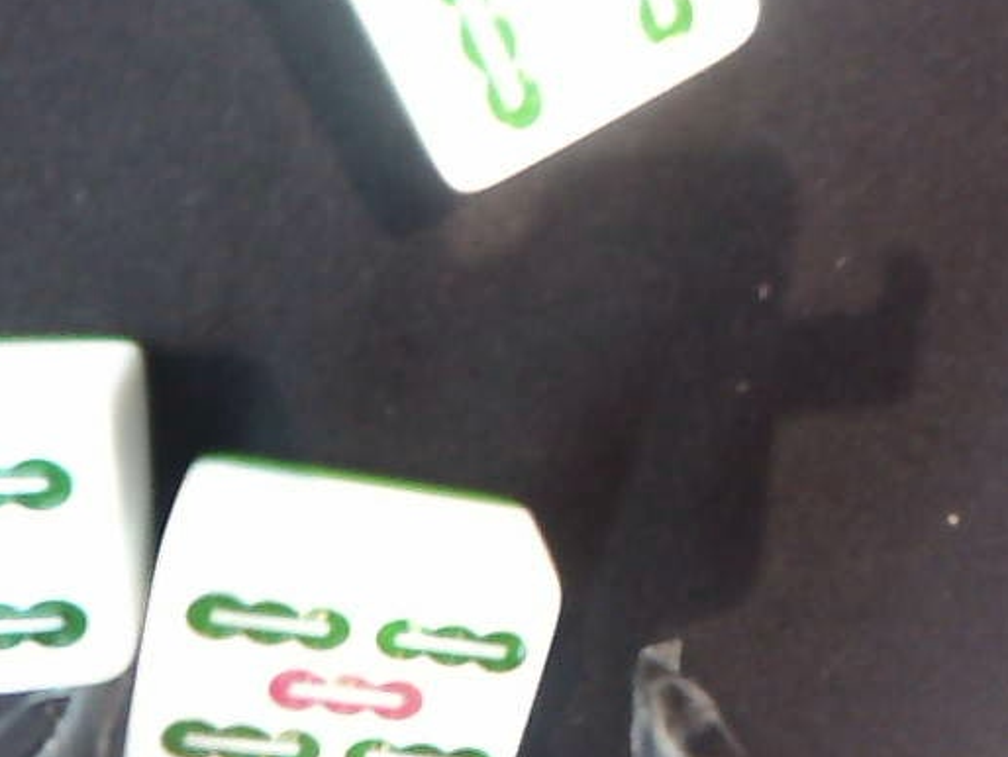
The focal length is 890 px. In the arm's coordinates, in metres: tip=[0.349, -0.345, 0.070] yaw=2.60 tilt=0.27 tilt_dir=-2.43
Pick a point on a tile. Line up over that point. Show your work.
Tile: pixel (338, 648)
Spot straight below the gripper: (367, 648)
Offset right in the image ≈ -0.004 m
Offset up in the image ≈ 0.000 m
Image right, in the arm's axes = (cos(yaw), sin(yaw)) = (cos(2.60), sin(2.60)) = (-0.857, 0.516)
Image up, in the arm's axes = (-sin(yaw), cos(yaw)) = (-0.516, -0.857)
Move = offset right · image right + offset up · image up = -0.004 · (-0.857, 0.516) + 0.000 · (-0.516, -0.857) = (0.003, -0.002) m
New position = tip + move = (0.349, -0.345) + (0.003, -0.002) = (0.352, -0.347) m
Distance to move = √(0.003² + (-0.002)²) = 0.004 m
Lined up already (within 0.02 m)? 0.004 < 0.02, so yes
